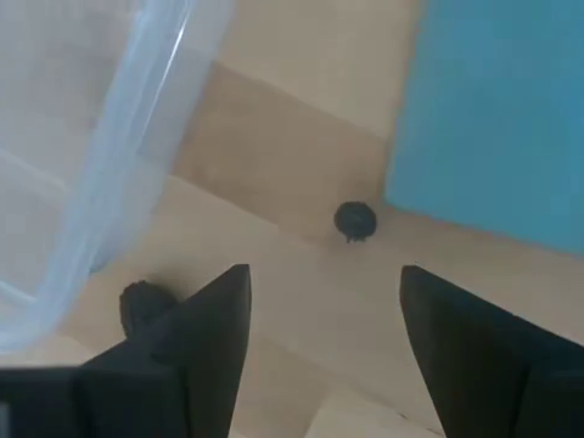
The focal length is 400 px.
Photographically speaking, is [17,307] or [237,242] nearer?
[237,242]

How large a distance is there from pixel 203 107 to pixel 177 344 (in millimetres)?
110

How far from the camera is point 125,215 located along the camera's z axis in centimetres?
16.5

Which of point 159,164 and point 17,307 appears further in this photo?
point 17,307

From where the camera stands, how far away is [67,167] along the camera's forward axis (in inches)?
6.64

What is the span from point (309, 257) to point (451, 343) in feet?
0.238

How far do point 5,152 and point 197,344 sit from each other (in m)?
0.166

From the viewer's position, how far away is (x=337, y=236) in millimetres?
147

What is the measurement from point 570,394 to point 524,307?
92 millimetres

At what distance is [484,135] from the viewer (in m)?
0.131

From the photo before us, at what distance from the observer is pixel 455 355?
84 mm

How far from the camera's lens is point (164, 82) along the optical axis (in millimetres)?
154

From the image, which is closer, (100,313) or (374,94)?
(374,94)

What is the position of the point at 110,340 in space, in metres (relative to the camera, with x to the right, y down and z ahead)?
(-0.080, 0.053, 0.175)

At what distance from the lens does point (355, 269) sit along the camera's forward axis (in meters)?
0.148

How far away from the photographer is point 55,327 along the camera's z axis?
7.10 inches

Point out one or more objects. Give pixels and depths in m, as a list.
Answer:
- tupperware (44, 159): 0.171 m

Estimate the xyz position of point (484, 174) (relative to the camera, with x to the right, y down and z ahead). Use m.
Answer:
(0.065, -0.015, 0.132)
